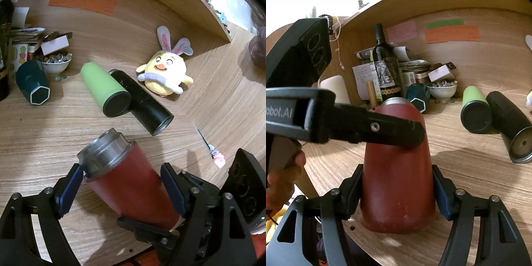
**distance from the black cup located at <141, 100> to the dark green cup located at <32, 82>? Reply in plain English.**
The distance is about 0.228 meters.

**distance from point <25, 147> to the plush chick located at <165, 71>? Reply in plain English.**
The distance is about 0.444 meters.

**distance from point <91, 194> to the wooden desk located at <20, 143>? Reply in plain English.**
The distance is about 0.136 meters.

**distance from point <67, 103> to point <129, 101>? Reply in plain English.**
The distance is about 0.135 meters.

